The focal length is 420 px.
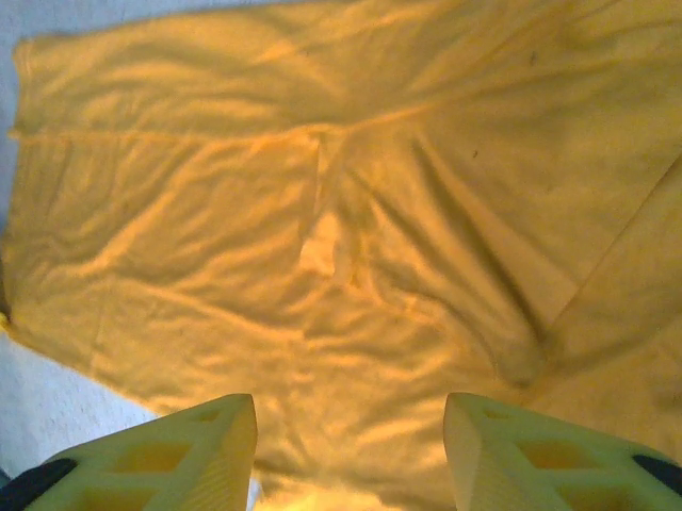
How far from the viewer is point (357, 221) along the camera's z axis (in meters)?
0.26

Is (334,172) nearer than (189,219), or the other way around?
(334,172)

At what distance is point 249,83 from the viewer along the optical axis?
311 mm

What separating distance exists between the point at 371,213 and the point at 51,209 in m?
0.37

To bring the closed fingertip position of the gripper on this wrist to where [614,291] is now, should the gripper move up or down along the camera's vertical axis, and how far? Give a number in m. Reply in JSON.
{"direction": "up", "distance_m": 0.020}

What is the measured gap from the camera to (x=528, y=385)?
0.697 ft

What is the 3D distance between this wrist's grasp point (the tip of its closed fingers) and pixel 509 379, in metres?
0.15

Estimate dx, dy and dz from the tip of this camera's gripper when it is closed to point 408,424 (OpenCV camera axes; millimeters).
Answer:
(37, 62, 150)

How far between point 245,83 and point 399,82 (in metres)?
0.13

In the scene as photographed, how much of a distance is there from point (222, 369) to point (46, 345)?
0.802 feet

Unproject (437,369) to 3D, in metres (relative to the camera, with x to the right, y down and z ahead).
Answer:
(0.054, 0.063, 0.237)

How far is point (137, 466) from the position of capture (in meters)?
0.07

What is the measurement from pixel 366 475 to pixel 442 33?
267 millimetres

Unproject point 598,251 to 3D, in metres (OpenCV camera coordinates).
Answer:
(0.125, -0.004, 0.202)

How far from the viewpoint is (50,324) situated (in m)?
0.42

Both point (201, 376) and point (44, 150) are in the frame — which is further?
point (44, 150)

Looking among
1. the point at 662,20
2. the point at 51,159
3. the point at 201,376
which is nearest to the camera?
the point at 662,20

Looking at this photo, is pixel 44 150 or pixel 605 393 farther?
pixel 44 150

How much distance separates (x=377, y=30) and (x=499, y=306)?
18.6cm

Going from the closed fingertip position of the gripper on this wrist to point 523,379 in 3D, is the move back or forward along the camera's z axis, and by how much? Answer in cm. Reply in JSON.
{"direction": "forward", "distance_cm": 12.1}

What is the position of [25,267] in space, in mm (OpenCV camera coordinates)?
(-349, 9, 454)

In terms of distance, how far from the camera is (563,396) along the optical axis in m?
0.21

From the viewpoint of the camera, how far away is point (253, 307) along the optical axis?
0.30 m

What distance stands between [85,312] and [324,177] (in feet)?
0.93

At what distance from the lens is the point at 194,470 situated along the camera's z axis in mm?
61

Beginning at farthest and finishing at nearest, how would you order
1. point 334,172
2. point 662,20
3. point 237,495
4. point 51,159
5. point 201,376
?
point 51,159 > point 201,376 > point 334,172 > point 662,20 > point 237,495

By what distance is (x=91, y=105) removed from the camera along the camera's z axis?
404 millimetres
